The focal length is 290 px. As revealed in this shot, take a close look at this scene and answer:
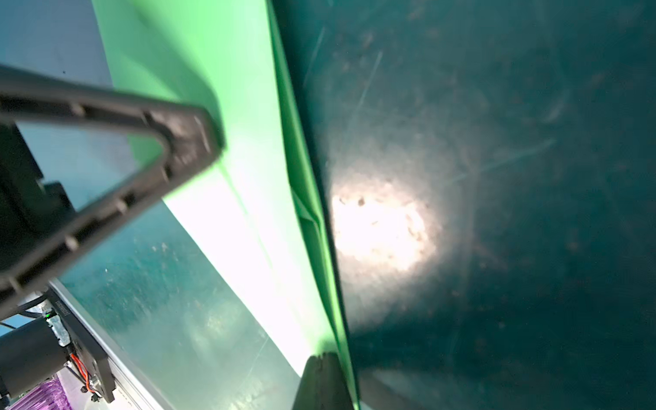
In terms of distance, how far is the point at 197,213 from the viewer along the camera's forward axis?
4.37 inches

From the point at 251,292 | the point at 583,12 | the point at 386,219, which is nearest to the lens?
the point at 583,12

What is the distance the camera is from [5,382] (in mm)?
274

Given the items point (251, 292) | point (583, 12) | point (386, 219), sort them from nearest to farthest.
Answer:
1. point (583, 12)
2. point (386, 219)
3. point (251, 292)

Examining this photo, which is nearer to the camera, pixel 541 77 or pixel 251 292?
pixel 541 77

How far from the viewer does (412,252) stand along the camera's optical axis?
0.223 feet

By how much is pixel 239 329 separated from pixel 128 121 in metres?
0.09

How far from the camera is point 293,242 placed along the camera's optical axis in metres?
0.09

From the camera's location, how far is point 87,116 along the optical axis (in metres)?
0.07

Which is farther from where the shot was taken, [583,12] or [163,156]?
[163,156]

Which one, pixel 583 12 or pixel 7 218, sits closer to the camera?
pixel 583 12

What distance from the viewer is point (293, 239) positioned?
0.277 feet

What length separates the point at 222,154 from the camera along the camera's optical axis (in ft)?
0.29

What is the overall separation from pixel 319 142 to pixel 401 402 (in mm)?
72

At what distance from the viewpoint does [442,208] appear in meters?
0.06

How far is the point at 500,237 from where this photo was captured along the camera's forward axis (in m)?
0.06

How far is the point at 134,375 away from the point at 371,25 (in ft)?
0.99

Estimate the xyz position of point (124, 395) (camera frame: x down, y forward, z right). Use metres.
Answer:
(0.176, 0.278, -0.202)

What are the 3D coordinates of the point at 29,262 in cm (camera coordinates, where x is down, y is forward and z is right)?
(1.3, 6.8, -7.3)

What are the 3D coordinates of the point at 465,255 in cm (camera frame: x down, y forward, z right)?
(1.0, 6.2, 2.8)

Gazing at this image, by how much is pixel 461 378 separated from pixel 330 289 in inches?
1.47

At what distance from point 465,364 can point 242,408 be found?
121 millimetres

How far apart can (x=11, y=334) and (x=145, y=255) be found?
0.30m
